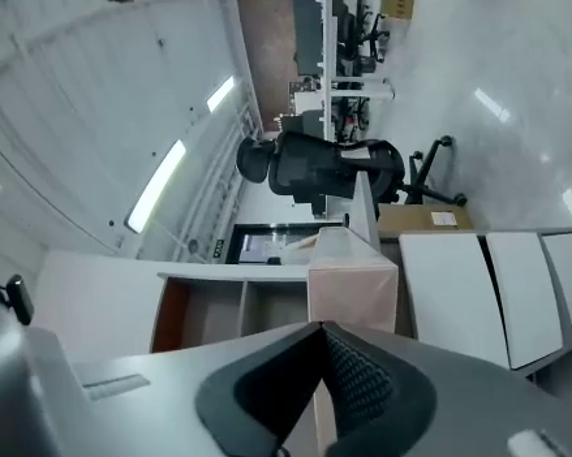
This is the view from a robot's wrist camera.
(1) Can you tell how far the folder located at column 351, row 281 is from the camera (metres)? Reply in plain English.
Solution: The photo places the folder located at column 351, row 281 at a depth of 0.12 m.
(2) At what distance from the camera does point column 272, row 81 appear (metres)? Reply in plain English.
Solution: Looking through the camera, point column 272, row 81 is about 4.08 m away.
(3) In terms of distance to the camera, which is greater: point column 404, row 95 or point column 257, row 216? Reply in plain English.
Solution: From the camera's viewpoint, the farther of point column 404, row 95 and point column 257, row 216 is point column 257, row 216.
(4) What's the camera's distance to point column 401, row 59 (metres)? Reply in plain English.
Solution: From the viewpoint of this photo, point column 401, row 59 is 1.34 m away.
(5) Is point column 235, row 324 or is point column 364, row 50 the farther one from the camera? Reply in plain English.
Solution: Depth comparison of point column 235, row 324 and point column 364, row 50: the farther is point column 364, row 50.
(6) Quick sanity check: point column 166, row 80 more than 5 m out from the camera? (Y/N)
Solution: N
